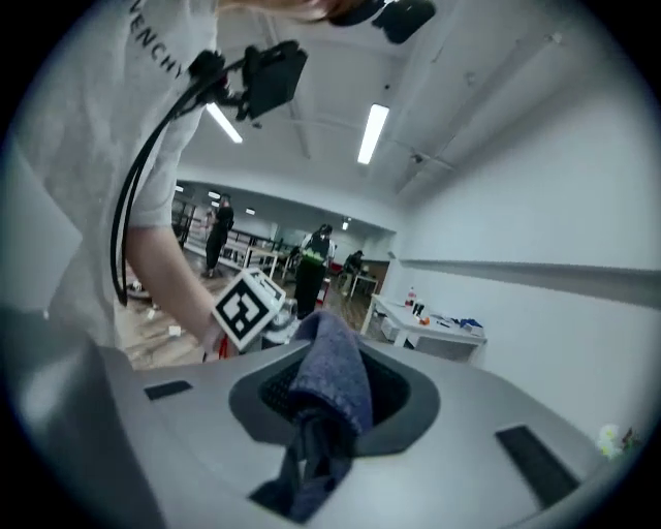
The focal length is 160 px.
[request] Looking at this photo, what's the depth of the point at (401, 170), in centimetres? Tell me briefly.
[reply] The distance from the camera to the point at (401, 170) is 302.7 centimetres.
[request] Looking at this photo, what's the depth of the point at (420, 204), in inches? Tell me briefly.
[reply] Along the camera's viewing axis, the point at (420, 204) is 123.2 inches out.
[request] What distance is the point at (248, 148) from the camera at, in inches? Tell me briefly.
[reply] The distance from the camera to the point at (248, 148) is 140.4 inches.
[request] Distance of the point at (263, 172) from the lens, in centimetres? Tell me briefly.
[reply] The distance from the camera to the point at (263, 172) is 370.9 centimetres.
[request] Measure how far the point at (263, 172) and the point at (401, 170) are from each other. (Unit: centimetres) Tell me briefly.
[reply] The Euclidean distance from the point at (263, 172) to the point at (401, 170) measures 351.0 centimetres.
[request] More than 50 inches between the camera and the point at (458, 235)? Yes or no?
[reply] Yes
